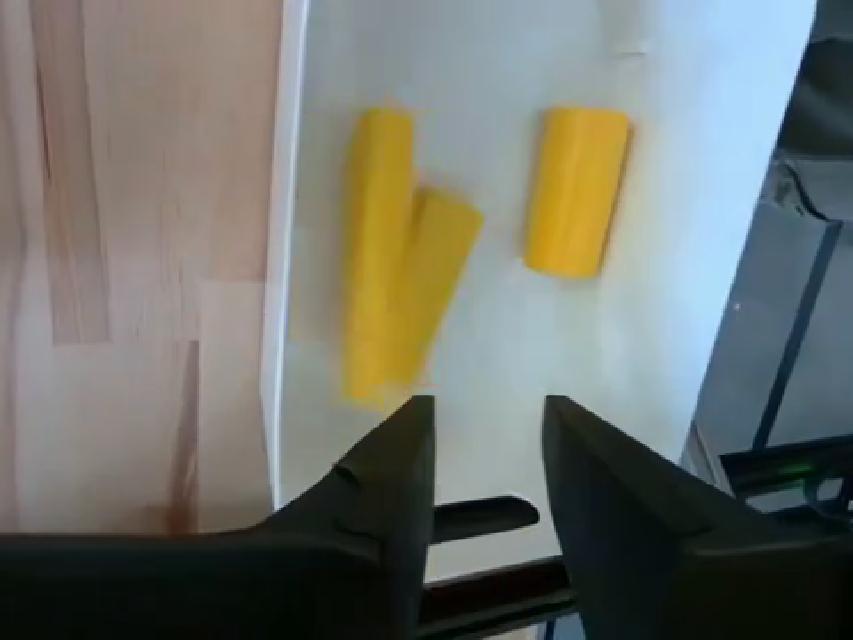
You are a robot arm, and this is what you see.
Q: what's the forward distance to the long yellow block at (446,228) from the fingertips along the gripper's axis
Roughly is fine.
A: 12 cm
